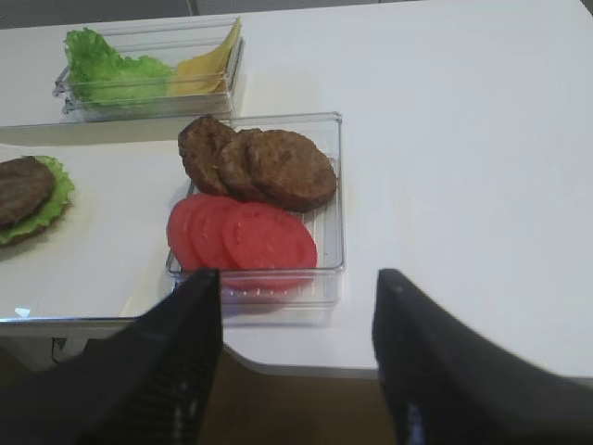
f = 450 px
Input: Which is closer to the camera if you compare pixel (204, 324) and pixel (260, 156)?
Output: pixel (204, 324)
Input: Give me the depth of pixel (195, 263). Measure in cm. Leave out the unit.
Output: 33.8
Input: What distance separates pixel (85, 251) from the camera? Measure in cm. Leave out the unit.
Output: 41.8
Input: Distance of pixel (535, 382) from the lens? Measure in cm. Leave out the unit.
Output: 6.5
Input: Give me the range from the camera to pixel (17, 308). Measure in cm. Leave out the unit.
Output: 38.1
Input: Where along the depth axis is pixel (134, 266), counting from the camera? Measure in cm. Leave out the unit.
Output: 40.1
